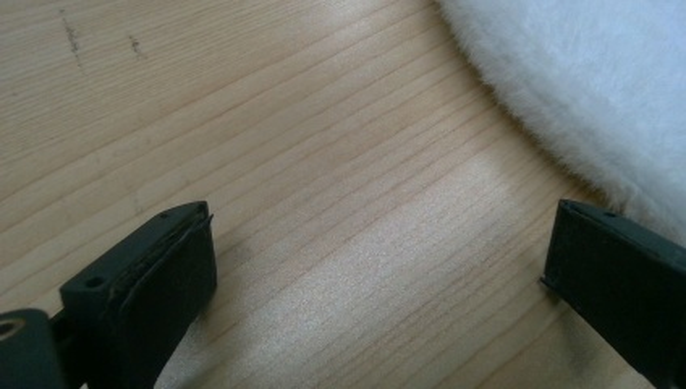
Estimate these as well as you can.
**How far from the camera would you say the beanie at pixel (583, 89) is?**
Looks like 12.7 cm.

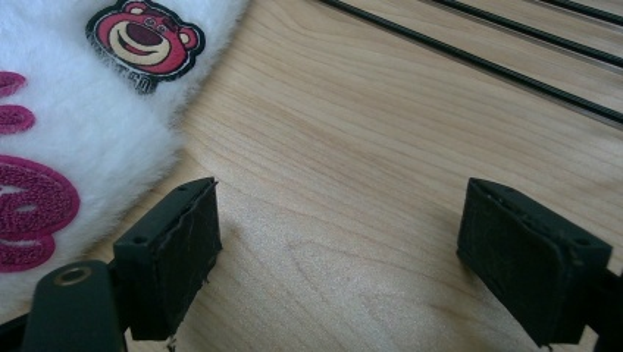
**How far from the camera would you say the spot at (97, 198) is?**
Looks like 10.5 cm.

